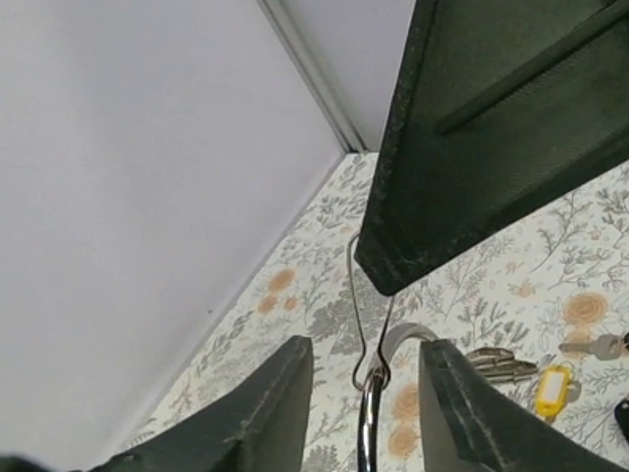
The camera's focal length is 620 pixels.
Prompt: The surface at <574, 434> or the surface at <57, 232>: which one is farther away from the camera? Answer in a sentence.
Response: The surface at <57, 232> is the farther one.

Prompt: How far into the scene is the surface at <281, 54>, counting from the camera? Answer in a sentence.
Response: It's roughly 924 mm from the lens.

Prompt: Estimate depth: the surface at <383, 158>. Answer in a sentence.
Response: That's 127 mm.

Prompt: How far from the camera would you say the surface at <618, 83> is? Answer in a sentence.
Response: The surface at <618, 83> sits about 114 mm away.

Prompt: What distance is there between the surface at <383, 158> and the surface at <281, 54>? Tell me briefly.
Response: ~836 mm

